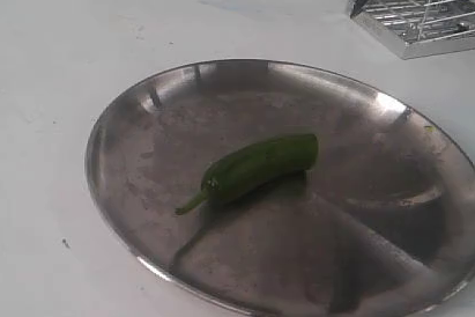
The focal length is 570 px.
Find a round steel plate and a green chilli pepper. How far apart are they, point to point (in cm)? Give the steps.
Round steel plate: pixel (399, 248), depth ≈ 33.3 cm
Green chilli pepper: pixel (253, 167), depth ≈ 34.0 cm
Gap in the image plane ≈ 9.7 cm
Depth gap = 34.0 − 33.3 = 0.7 cm
Total distance = √(gap in the image plane² + depth gap²) = √(9.7² + 0.7²) = 9.7 cm
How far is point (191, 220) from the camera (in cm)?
32.7
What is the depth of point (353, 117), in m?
0.44
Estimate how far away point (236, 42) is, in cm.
51.3
